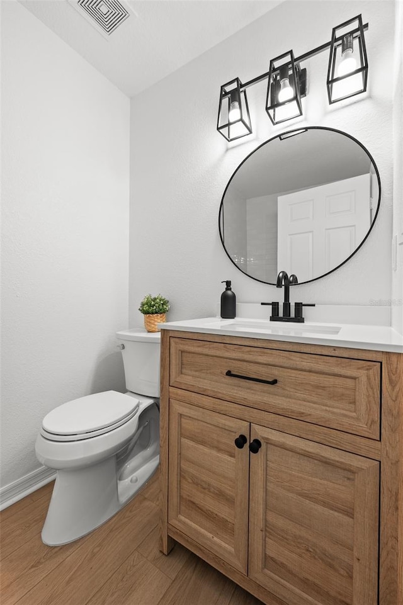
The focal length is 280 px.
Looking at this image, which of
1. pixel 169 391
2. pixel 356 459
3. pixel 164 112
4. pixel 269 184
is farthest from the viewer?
pixel 164 112

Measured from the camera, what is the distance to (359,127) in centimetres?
119

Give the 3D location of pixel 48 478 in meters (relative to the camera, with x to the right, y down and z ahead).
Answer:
(-0.85, 0.98, 1.57)

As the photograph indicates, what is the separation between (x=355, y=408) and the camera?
702 mm

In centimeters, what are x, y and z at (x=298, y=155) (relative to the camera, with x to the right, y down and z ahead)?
(45, -69, 133)

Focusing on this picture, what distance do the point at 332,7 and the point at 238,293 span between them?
1.35 metres

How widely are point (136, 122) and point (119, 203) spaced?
60 cm

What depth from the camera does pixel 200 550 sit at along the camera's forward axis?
3.26 ft

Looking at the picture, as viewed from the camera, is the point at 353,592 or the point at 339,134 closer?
the point at 353,592

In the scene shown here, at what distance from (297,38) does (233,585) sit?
7.58ft

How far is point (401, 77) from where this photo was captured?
0.92m

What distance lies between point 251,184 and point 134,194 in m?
0.96

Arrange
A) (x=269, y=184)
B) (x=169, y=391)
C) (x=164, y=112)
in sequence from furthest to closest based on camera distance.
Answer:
(x=164, y=112), (x=269, y=184), (x=169, y=391)

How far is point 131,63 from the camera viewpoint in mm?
1779

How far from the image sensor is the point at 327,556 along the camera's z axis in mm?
740

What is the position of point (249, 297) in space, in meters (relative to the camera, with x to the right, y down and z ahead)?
(0.25, -0.03, 1.49)

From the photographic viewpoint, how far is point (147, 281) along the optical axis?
196 centimetres

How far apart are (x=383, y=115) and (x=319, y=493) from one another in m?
1.38

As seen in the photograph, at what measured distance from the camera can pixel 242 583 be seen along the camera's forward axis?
35.4 inches

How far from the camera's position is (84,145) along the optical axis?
1772mm

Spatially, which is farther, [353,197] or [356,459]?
[353,197]

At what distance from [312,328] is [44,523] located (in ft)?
4.74
